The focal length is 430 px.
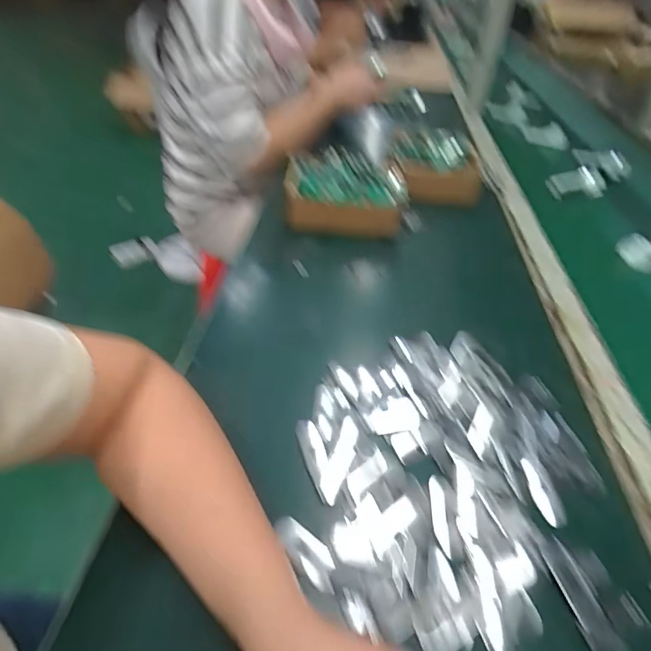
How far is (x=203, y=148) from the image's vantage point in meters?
0.843

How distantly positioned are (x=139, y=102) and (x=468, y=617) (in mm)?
2810

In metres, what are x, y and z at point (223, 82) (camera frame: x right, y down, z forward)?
(-0.171, -0.409, 0.721)

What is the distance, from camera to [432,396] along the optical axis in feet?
1.328

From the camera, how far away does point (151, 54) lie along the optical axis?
3.785 ft

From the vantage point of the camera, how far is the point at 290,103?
848 mm

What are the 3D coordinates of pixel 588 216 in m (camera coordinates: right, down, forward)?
(0.461, -0.190, 0.752)

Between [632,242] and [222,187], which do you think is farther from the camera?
[222,187]

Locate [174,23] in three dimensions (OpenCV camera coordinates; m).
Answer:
(-0.266, -0.531, 0.754)

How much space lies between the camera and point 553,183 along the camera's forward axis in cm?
75.5

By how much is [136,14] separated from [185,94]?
54.6cm

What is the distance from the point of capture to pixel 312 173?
62.6 centimetres

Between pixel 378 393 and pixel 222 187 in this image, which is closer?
pixel 378 393

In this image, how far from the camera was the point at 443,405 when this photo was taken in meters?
0.400

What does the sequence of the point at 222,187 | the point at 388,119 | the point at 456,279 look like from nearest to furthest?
1. the point at 456,279
2. the point at 222,187
3. the point at 388,119

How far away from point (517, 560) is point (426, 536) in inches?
2.48

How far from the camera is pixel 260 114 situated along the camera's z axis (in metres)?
0.765

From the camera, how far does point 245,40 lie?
2.547 feet

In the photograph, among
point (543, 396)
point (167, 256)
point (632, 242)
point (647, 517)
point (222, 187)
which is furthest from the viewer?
point (167, 256)

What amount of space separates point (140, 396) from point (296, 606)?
181 mm

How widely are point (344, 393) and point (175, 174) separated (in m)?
0.745

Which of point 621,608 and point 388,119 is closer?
point 621,608
